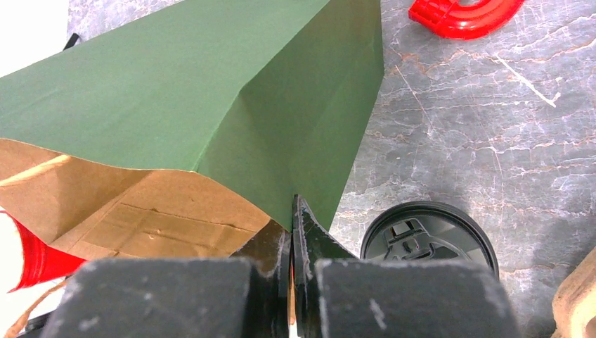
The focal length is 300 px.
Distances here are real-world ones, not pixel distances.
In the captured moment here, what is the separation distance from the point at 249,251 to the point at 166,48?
12.5 cm

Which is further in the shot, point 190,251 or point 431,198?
point 431,198

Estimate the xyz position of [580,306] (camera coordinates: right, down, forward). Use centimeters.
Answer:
(19.2, 9.2, 20.4)

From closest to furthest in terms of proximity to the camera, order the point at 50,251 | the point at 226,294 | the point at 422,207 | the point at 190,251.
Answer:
1. the point at 226,294
2. the point at 190,251
3. the point at 422,207
4. the point at 50,251

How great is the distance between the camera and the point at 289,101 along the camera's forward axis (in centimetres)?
13.7

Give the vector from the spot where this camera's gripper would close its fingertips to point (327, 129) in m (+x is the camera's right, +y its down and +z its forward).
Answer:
(0.020, -0.041, 0.029)

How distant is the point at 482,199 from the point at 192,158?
0.954 feet

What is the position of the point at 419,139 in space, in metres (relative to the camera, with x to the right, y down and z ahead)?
(0.126, -0.031, 0.311)

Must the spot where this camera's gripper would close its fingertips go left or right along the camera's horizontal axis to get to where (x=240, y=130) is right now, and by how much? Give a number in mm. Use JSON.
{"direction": "left", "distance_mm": 18}

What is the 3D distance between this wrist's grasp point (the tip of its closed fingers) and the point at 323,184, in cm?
3.2

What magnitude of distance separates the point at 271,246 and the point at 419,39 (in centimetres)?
30.1

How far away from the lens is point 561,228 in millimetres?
263

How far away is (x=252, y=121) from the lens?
0.370 feet

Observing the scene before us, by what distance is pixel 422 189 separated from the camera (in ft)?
1.02

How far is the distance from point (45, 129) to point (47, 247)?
357 millimetres

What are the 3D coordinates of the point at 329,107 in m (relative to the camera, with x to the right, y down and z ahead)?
(0.020, -0.037, 0.180)

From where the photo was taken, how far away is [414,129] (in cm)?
31.3

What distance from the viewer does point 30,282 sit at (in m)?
0.38

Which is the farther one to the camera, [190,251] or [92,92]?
[190,251]

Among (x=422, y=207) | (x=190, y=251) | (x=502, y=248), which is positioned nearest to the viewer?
(x=190, y=251)

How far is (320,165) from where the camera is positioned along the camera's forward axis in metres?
0.17

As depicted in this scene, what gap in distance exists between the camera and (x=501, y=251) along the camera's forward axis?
0.28 metres

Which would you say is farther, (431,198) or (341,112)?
(431,198)

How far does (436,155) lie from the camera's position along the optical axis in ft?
1.00

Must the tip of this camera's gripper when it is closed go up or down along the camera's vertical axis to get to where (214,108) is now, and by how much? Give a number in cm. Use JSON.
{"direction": "up", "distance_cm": 3.8}

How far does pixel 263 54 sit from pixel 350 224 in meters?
0.26

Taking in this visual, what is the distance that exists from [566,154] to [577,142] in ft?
0.04
